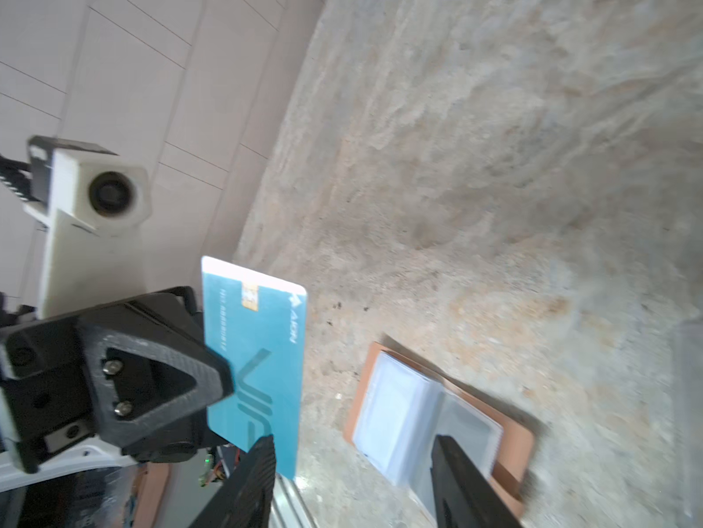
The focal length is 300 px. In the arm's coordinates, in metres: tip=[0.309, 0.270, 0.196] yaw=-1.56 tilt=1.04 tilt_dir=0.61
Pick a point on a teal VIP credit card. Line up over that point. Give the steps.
Teal VIP credit card: at (254, 305)
Going straight down, the gripper lands at: (525, 415)
Error right in the image ≈ -0.035 m
Error up in the image ≈ 0.045 m
Image right, in the arm's axes = (cos(yaw), sin(yaw)) = (cos(-1.56), sin(-1.56)) = (0.011, -1.000)
Image up, in the arm's axes = (-sin(yaw), cos(yaw)) = (1.000, 0.011)
Move = error right × image right + error up × image up = -0.035 × (0.011, -1.000) + 0.045 × (1.000, 0.011) = (0.045, 0.035) m
New position = tip + move = (0.309, 0.270) + (0.045, 0.035) = (0.354, 0.305) m
Length of the move = √(0.045² + 0.035²) = 0.057 m
Already lined up (within 0.02 m)? 0.057 ≥ 0.02, so no
